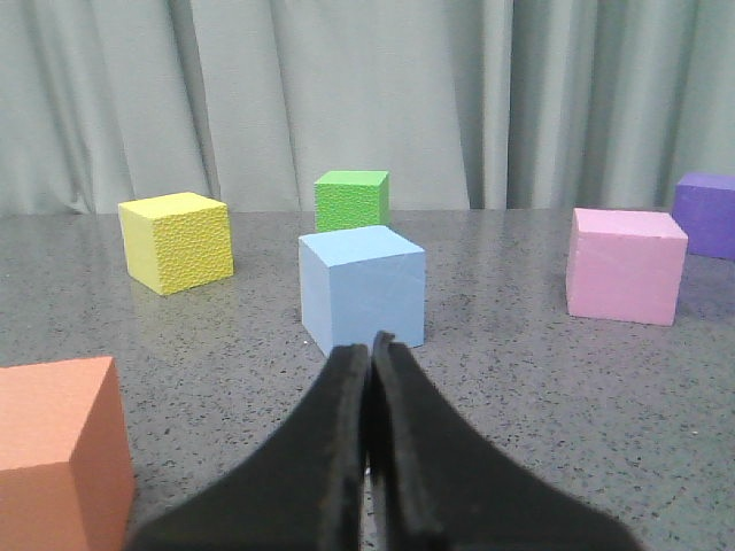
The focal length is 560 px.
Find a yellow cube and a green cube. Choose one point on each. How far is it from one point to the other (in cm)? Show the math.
Yellow cube: pixel (178, 241), depth: about 41.6 cm
Green cube: pixel (353, 201), depth: about 50.7 cm
Gap in the image plane: about 13.1 cm
Depth gap = 50.7 - 41.6 = 9.1 cm
Straight-line distance = sqrt(gap in the image plane^2 + depth gap^2) = sqrt(13.1^2 + 9.1^2) = 16.0 cm
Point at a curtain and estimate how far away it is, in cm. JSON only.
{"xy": [346, 103], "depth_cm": 61.1}
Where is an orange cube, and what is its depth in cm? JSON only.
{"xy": [57, 449], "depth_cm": 16.1}
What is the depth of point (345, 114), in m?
0.615
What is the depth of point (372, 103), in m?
0.610
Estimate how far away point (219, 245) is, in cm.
44.1
